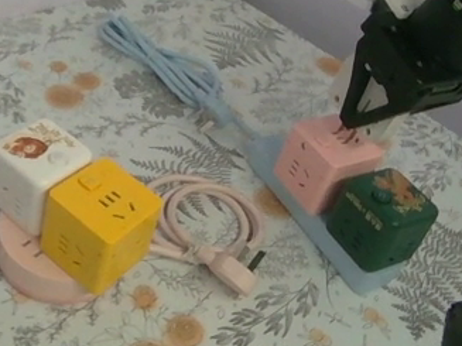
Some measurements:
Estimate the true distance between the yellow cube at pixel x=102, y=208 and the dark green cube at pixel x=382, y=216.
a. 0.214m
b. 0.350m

a. 0.214m

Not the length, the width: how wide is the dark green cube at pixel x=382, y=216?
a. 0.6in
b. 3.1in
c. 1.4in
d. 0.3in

b. 3.1in

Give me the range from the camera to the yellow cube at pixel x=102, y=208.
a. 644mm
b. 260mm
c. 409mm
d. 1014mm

c. 409mm

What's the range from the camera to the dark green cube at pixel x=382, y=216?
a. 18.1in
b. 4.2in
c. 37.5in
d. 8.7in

a. 18.1in

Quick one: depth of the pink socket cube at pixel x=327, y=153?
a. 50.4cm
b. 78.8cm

a. 50.4cm

